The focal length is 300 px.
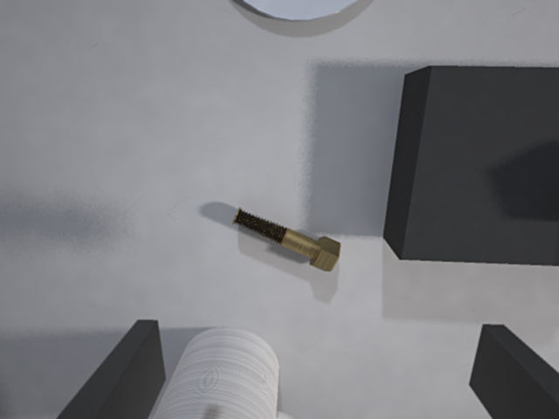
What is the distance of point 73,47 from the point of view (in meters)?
0.165

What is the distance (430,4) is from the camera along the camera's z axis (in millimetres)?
152

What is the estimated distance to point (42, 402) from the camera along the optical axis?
24.7cm

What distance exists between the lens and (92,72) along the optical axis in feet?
0.554

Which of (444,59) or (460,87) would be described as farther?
(444,59)

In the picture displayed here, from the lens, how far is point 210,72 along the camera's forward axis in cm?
16.6

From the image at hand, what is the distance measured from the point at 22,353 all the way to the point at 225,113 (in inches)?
9.61

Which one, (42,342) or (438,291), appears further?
(42,342)

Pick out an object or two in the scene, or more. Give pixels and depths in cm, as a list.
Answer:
- bolt (293, 240): 17.8 cm

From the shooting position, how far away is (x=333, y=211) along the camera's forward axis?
0.612ft

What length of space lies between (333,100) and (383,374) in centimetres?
19.7

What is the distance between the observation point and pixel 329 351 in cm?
21.9

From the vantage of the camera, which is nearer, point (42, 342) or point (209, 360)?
point (209, 360)

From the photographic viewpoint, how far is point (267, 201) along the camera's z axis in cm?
18.7

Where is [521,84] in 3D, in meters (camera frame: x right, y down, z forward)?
(0.106, -0.055, 0.131)

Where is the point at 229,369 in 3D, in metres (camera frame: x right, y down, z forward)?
(-0.030, 0.097, 0.181)

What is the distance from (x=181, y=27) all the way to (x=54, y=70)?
3.04 inches

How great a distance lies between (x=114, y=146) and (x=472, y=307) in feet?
0.828
